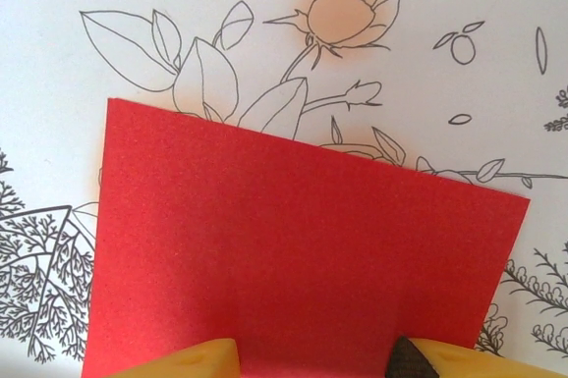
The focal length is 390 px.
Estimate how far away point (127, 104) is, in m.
0.088
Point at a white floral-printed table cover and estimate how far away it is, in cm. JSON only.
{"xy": [483, 80], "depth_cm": 7.6}
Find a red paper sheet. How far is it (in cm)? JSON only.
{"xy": [312, 254], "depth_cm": 8.7}
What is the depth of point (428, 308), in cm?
8.7
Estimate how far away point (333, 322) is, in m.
0.090
